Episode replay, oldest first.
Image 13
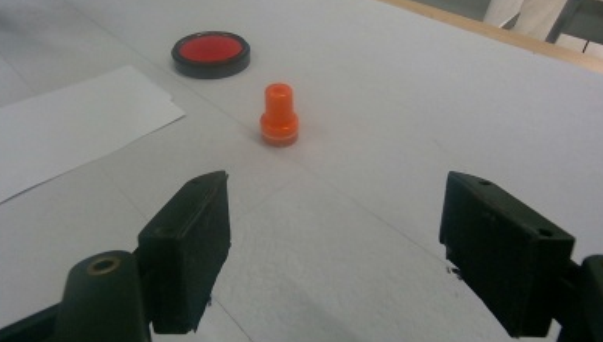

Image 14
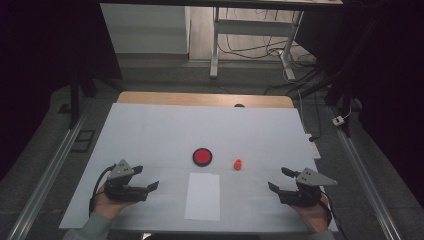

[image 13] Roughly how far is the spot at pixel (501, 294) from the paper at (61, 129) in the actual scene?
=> 27.5 cm
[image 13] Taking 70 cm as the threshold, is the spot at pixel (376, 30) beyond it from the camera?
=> no
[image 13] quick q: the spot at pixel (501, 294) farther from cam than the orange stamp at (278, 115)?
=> no
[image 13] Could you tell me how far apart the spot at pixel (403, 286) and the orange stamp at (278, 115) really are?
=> 12.5 cm
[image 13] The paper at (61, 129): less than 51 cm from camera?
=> yes
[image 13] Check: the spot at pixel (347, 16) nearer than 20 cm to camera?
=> no
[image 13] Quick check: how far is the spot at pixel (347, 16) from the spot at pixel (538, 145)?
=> 26.1 cm
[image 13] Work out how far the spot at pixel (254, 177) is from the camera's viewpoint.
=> 21.0 cm
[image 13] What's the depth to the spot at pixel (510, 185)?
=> 21.2 cm
